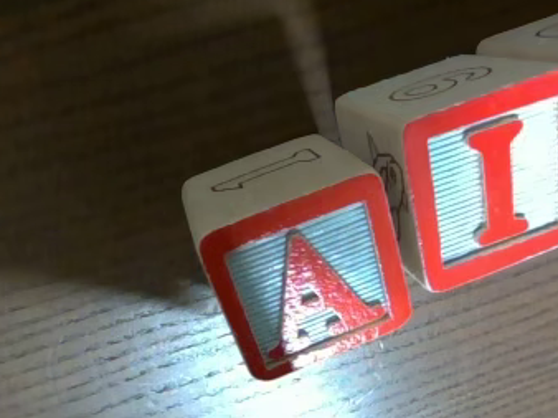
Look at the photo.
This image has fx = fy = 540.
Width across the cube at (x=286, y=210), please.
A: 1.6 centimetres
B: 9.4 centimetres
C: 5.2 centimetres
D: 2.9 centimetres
D
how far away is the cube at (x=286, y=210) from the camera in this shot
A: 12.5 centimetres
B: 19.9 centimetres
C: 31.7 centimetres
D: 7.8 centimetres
D
